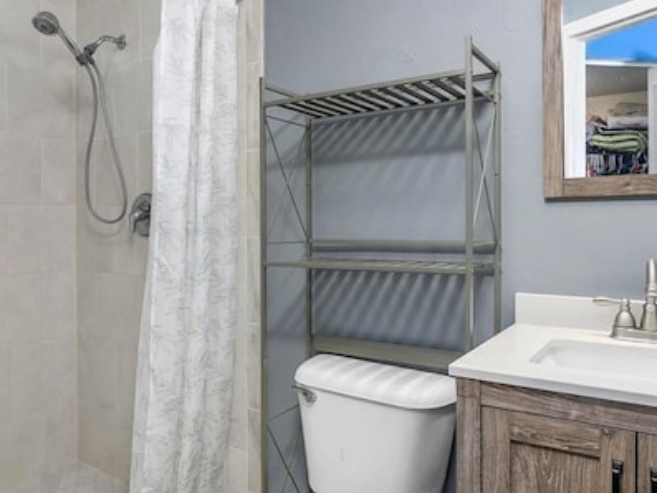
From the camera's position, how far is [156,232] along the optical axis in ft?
5.08

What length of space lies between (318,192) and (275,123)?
30 cm

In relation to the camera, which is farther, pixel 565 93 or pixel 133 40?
pixel 133 40

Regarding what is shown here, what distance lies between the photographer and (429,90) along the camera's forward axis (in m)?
1.45

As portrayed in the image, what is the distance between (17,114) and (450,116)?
5.78 ft

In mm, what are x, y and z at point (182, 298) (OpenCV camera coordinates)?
(-439, 154, 1591)

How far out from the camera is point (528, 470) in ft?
3.35

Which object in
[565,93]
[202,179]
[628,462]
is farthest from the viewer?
[202,179]

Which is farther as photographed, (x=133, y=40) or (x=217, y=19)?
(x=133, y=40)

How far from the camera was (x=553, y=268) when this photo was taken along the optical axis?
1.39 meters

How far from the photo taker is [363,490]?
1406mm

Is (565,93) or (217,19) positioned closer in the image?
(565,93)

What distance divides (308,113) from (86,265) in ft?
4.26

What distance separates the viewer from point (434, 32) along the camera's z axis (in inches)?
60.0

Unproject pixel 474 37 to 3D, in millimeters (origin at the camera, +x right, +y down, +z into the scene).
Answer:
(417, -602, 1459)

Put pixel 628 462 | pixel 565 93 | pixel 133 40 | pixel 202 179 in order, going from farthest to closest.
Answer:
pixel 133 40 → pixel 202 179 → pixel 565 93 → pixel 628 462

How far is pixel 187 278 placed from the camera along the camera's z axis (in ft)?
5.35

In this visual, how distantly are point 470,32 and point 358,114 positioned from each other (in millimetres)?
428

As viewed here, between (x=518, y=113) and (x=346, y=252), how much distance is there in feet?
2.25

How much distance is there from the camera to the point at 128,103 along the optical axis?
219 cm

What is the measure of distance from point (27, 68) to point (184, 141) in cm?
111

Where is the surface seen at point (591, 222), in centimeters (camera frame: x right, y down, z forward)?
(68, -6, 134)

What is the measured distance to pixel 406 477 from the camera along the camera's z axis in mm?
1363
